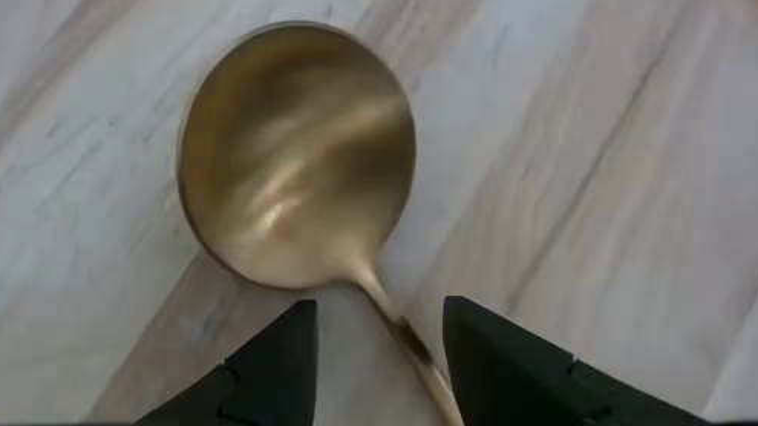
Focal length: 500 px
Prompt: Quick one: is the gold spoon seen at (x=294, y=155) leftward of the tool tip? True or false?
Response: True

